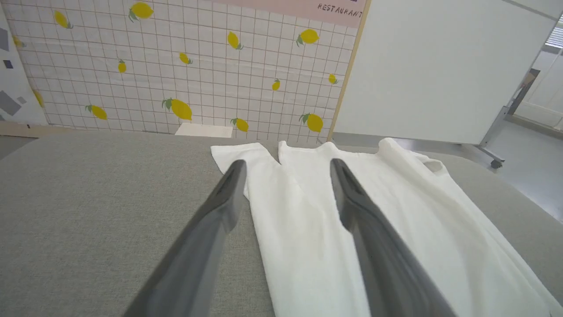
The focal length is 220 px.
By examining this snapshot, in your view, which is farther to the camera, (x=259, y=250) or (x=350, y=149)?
(x=350, y=149)

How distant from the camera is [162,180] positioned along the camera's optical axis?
0.327 m

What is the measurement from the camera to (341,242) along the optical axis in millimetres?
276

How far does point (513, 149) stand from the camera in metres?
1.687

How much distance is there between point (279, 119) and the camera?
995 mm

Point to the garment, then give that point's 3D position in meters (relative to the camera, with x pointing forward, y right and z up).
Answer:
[404, 202], at (0.360, 0.210, -0.088)

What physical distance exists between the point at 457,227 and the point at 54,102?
137.7cm

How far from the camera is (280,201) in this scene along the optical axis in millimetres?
321

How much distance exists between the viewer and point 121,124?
93.8 cm

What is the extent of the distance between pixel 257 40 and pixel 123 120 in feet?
2.216

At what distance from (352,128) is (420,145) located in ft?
1.777

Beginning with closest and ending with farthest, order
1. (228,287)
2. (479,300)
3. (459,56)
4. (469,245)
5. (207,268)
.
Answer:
(207,268), (228,287), (479,300), (469,245), (459,56)

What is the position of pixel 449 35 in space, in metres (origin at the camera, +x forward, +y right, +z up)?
(1.019, 0.827, 0.571)

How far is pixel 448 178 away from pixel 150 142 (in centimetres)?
61.9

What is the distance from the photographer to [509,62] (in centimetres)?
112.9

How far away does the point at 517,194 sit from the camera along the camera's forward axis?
0.468 meters

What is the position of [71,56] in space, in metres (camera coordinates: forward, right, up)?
(0.763, -0.784, 0.355)

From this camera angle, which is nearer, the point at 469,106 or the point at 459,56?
the point at 459,56
